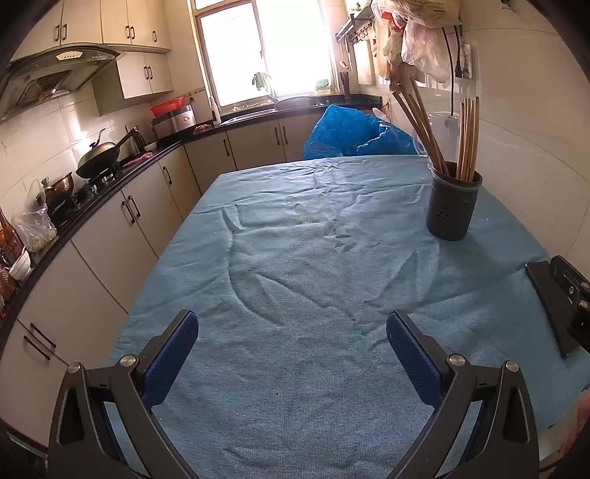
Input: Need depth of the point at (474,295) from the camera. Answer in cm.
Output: 20.6
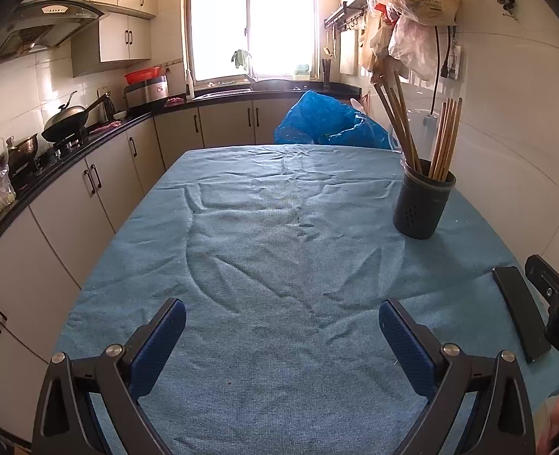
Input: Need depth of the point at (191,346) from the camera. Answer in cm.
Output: 19.1
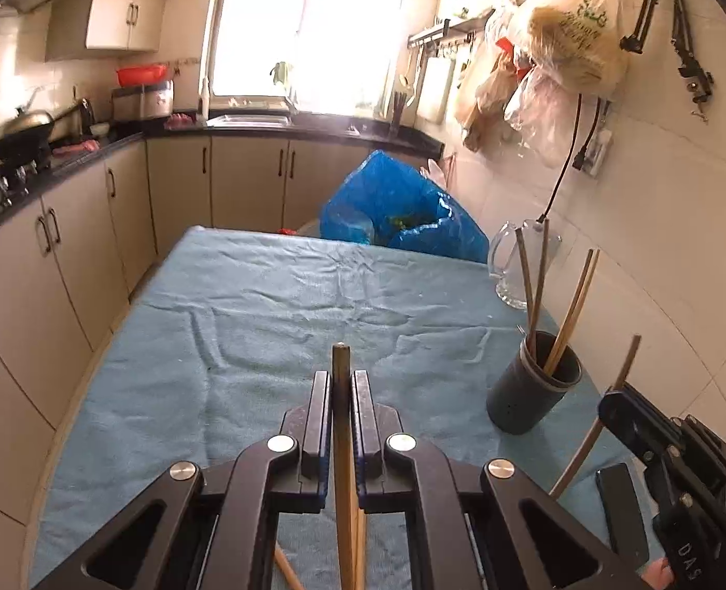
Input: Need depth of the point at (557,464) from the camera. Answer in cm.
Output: 29.2
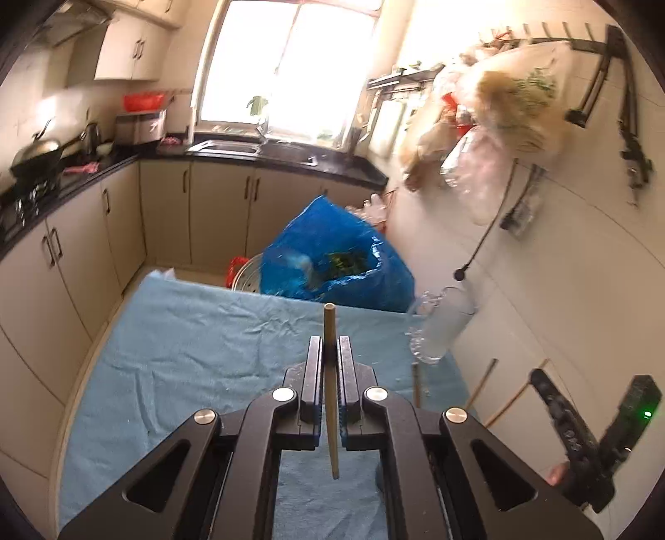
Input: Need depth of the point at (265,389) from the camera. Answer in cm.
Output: 36.4
